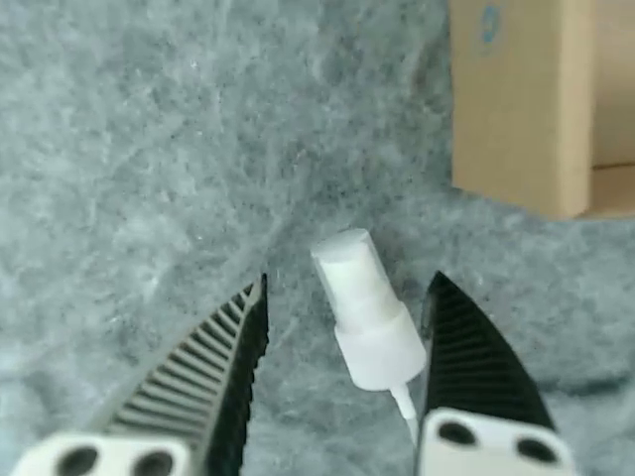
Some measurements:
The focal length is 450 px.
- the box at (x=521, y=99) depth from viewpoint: 8.4 centimetres.
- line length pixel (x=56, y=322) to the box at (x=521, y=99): 13.2 centimetres.
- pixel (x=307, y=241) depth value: 12.7 centimetres.
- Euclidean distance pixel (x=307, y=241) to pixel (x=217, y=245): 2.5 centimetres.
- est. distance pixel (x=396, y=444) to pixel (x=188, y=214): 9.6 centimetres.
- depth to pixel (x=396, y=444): 14.2 centimetres.
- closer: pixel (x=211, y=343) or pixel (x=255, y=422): Pixel (x=211, y=343).
